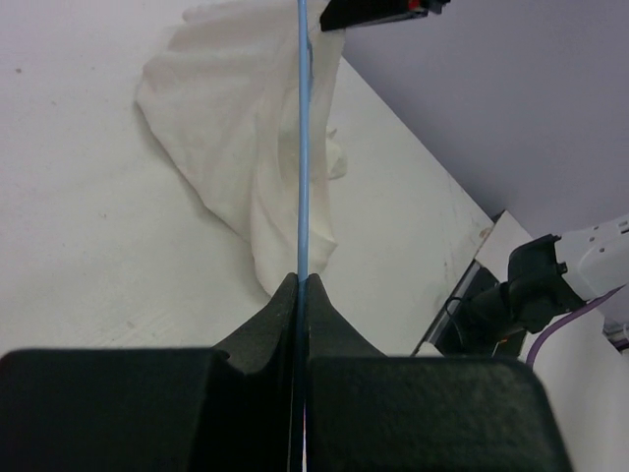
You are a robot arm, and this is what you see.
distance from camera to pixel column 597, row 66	0.573 m.
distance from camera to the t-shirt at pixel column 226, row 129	0.397 m.
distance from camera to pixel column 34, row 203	0.326 m.
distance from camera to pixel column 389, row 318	0.465 m.
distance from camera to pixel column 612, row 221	0.391 m.
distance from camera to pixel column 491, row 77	0.658 m.
